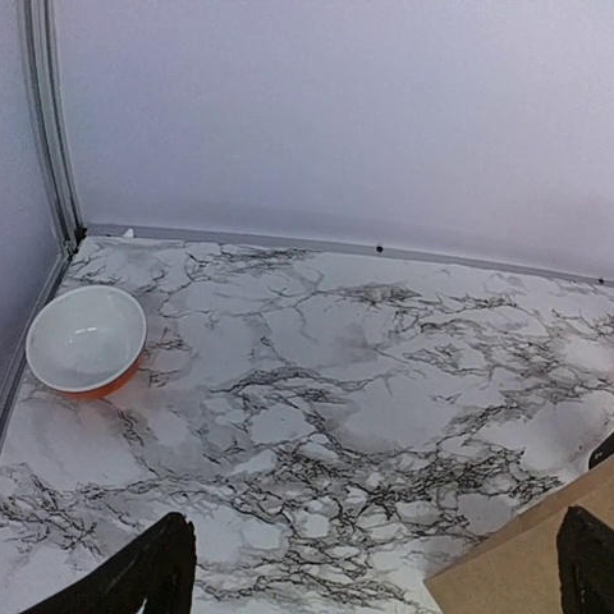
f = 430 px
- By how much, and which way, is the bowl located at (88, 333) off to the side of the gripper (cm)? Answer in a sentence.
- Lining my fingers up with the bowl takes a sideways move of 27.3 cm left.
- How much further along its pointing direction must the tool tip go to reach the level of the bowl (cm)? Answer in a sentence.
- Along the tool axis, the bowl sits beyond the tool tip by 25.3 cm.
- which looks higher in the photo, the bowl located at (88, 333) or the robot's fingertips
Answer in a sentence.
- The bowl located at (88, 333) is higher in the photo.
